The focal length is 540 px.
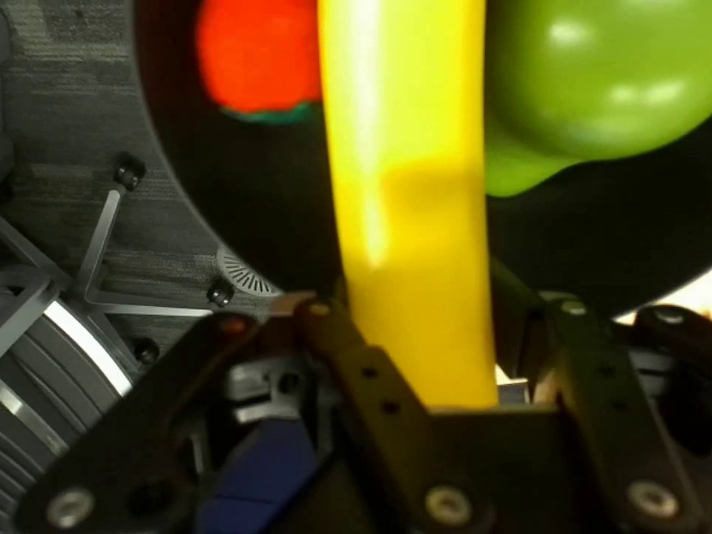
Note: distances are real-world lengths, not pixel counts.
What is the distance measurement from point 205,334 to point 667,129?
12.1 cm

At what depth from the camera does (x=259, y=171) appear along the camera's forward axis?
0.18 metres

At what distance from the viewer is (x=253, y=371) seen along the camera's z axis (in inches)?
4.53

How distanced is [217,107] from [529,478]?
141mm

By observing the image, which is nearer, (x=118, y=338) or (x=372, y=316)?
(x=372, y=316)

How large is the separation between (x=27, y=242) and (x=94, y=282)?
0.636ft

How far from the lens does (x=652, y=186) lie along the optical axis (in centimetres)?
17.2

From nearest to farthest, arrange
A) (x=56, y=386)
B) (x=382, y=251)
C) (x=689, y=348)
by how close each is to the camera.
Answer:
1. (x=689, y=348)
2. (x=382, y=251)
3. (x=56, y=386)

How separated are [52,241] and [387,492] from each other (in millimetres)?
1558

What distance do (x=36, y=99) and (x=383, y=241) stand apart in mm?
1284

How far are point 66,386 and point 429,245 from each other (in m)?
1.04

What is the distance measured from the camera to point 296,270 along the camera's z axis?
0.18 meters

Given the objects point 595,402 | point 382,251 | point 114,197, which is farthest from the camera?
point 114,197

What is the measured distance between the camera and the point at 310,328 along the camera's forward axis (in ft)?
0.40

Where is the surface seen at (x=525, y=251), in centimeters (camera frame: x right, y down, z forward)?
(5.9, -0.6, 19.2)

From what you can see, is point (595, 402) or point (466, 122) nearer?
point (595, 402)

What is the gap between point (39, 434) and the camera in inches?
37.12

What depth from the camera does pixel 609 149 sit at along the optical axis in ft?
0.47

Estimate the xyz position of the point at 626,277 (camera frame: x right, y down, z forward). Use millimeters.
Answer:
(81, 3, 169)

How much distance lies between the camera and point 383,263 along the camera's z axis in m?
0.14

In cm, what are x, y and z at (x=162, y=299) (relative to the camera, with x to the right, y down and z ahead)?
(-53.1, 8.9, 145.9)

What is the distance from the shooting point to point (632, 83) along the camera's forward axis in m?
0.13

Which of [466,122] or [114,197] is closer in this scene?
[466,122]
